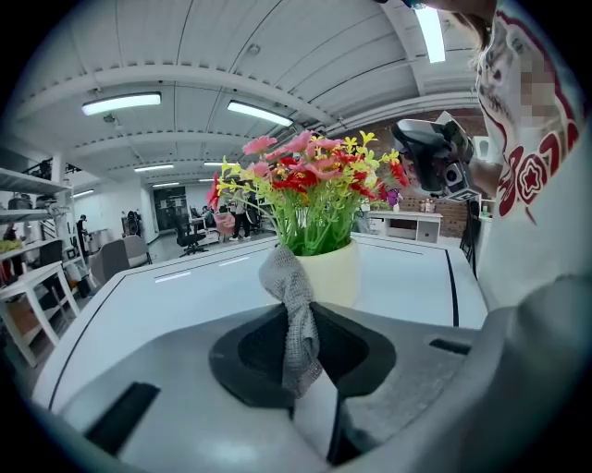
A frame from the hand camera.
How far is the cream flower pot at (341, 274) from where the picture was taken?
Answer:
13.7 centimeters
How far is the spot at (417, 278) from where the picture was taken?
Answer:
19.4 centimeters
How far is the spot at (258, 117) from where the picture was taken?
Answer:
251.1 centimeters
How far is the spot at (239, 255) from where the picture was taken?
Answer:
38.1 centimeters
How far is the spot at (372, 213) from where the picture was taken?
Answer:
221.6 centimeters
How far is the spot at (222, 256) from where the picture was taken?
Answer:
37.7 centimeters
